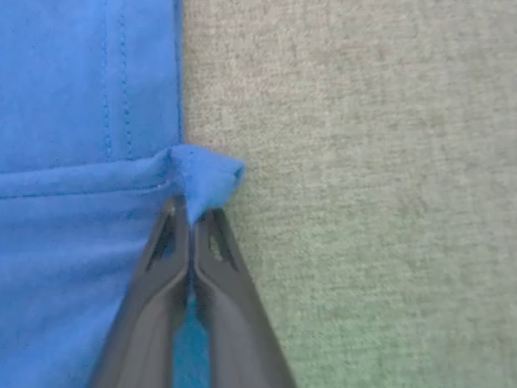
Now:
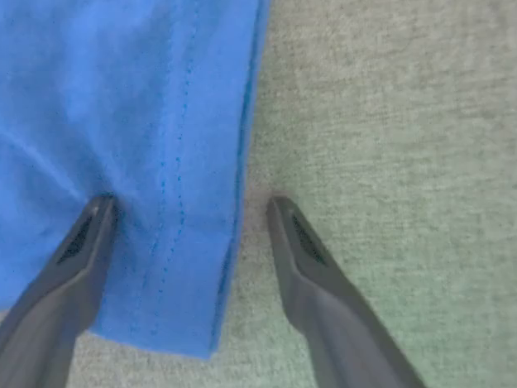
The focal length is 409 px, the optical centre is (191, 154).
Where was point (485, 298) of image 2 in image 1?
out of view
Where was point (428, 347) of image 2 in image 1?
out of view
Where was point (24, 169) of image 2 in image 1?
out of view
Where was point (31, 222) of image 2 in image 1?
out of view
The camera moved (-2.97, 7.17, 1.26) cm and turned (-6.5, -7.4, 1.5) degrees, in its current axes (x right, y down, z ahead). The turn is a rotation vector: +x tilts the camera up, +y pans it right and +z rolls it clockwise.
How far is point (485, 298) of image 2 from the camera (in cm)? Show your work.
Match in image 1: out of view, so can't triangulate
Depth ≈ 8.9 cm
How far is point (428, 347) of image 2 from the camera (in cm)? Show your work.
Match in image 1: out of view, so can't triangulate
Depth ≈ 9.1 cm
